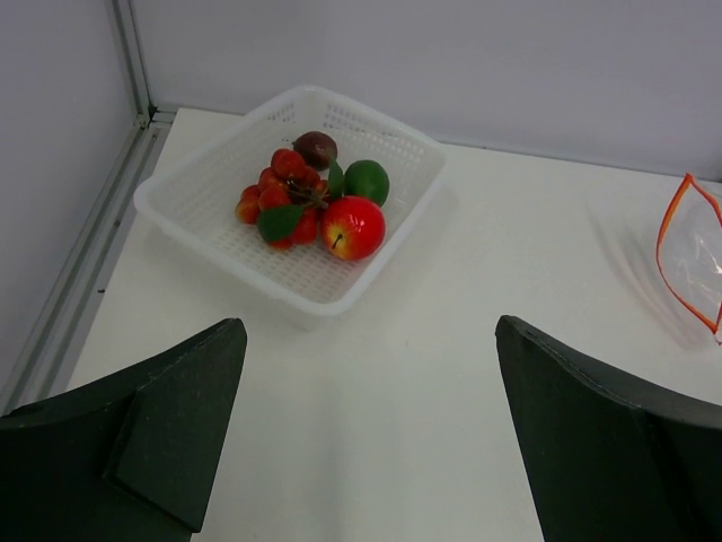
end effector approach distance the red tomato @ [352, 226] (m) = 0.30
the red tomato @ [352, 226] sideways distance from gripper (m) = 0.02 left
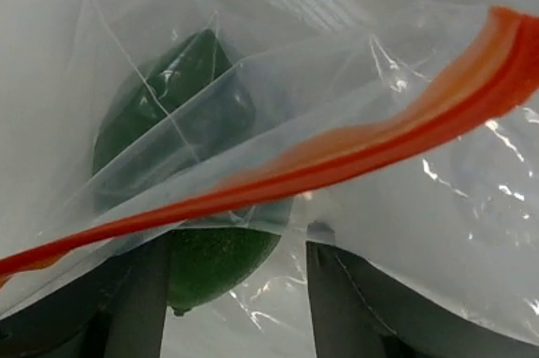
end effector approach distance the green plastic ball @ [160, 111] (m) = 0.05
